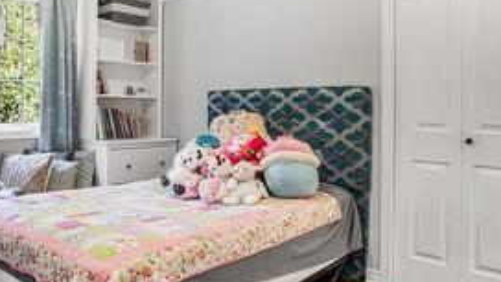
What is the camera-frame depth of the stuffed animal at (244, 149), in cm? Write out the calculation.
Edge pixels: (227, 159), (267, 142)
Physical size across the view ~ 27.2 cm
Size in pixels = sqrt((267 - 227)**2 + (159 - 142)**2) = 43 px
Focal length ~ 450 px
Depth = focal length * physical size / size in pixels = 450 * 27.2 / 43 = 284.7 cm
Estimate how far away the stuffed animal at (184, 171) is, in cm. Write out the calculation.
Edge pixels: (186, 145), (186, 198)
Physical size across the view ~ 32.6 cm
Size in pixels = 198 - 145 = 53 px
Depth = focal length * physical size / size in pixels = 450 * 32.6 / 53 = 276.8 cm
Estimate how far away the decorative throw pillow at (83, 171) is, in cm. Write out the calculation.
Edge pixels: (83, 150), (85, 188)
Physical size across the view ~ 30.7 cm
Size in pixels = sqrt((85 - 83)**2 + (188 - 150)**2) = 38 px
Depth = focal length * physical size / size in pixels = 450 * 30.7 / 38 = 363.6 cm
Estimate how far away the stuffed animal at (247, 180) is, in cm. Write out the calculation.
Edge pixels: (223, 196), (268, 195)
Physical size across the view ~ 26.3 cm
Size in pixels = sqrt((268 - 223)**2 + (196 - 195)**2) = 45 px
Depth = focal length * physical size / size in pixels = 450 * 26.3 / 45 = 263.0 cm
